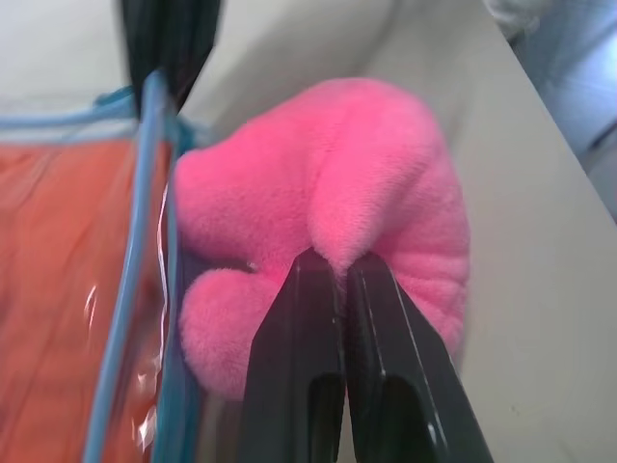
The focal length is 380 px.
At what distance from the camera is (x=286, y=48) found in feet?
0.822

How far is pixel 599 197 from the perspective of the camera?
0.173m

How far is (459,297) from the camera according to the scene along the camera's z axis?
109mm

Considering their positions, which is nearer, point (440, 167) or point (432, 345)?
point (432, 345)

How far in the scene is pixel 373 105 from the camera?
97 millimetres

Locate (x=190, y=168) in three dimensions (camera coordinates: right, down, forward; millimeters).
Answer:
(-35, -19, 112)

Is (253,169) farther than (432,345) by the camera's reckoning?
Yes

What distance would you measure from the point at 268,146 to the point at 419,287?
0.056m

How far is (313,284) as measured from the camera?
7.2 centimetres

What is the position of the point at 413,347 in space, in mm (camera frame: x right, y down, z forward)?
(17, 19, 62)

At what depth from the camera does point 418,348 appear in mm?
62

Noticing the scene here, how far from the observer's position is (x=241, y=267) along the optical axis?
11.3cm

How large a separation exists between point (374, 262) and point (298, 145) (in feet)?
0.129

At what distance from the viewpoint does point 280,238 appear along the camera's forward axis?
0.336ft

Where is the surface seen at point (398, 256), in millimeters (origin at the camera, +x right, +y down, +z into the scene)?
(23, 6, 98)

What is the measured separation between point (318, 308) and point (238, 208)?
4.7 centimetres

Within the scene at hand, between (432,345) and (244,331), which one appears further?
(244,331)

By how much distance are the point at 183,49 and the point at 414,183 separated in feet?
0.328

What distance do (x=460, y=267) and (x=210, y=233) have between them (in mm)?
71

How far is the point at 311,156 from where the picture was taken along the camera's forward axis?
0.099m

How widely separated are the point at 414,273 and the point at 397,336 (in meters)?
0.040
